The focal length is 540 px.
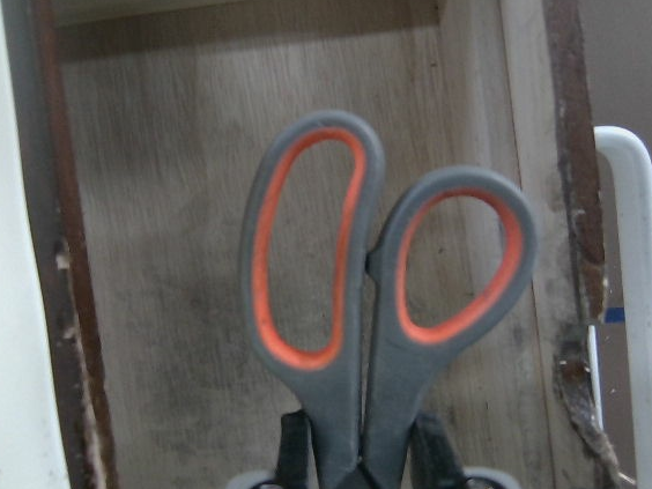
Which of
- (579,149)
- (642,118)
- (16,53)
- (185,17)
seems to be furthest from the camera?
(642,118)

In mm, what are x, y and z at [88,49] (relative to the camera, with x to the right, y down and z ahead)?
(-92, -76, 208)

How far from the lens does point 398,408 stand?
0.479ft

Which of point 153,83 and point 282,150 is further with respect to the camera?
point 153,83

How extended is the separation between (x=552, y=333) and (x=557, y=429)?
0.111ft

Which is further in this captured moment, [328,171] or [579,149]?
[328,171]

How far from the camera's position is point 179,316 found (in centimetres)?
21.8

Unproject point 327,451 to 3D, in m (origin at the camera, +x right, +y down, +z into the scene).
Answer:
(0.000, 0.057, 0.147)

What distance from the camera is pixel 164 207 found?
0.702ft

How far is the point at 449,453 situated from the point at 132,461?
14.9cm

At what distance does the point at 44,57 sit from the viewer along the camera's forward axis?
13.1 centimetres

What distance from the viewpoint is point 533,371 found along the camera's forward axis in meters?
0.189

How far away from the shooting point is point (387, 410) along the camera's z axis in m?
0.146

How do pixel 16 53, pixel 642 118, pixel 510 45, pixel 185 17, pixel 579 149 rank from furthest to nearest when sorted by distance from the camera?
pixel 642 118 > pixel 185 17 > pixel 510 45 > pixel 579 149 > pixel 16 53

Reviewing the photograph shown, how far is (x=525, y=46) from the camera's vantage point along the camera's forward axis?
0.176 m

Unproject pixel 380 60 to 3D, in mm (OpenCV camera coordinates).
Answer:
(22, -73, 214)

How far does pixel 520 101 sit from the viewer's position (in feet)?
0.594

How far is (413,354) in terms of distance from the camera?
5.73 inches

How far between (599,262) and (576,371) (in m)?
0.041

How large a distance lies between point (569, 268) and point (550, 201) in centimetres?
2.2

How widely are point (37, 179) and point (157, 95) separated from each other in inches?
3.57

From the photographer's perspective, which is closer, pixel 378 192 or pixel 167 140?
pixel 378 192

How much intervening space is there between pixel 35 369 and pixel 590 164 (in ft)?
0.527
